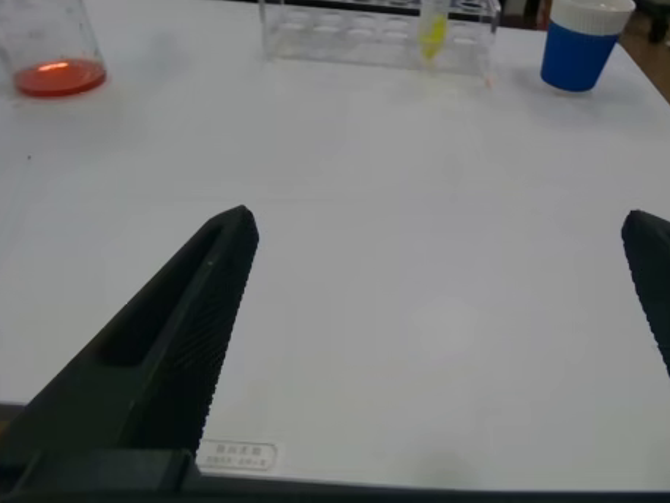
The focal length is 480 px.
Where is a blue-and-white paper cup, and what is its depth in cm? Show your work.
Pixel: (588, 18)
Edges: (548, 34), (614, 44)
Size in the image = √((614 - 548)² + (44 - 34)²) = 67 px
Physical size ≈ 6.4 cm
Depth = focal length · physical size / size in the image = 480 · 6.4 / 67 = 45.9 cm
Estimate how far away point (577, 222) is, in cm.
34.5
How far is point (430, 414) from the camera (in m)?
0.229
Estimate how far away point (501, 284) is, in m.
0.295
